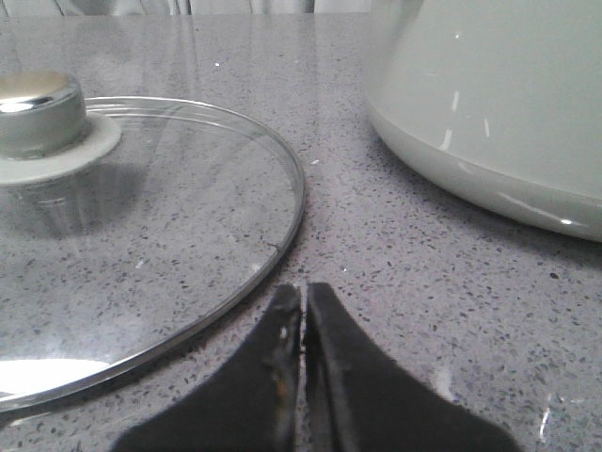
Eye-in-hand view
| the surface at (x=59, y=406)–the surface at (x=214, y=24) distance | 50.3 centimeters |
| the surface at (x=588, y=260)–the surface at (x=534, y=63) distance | 9.4 centimeters |
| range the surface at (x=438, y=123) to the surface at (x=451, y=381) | 10.7 centimeters |
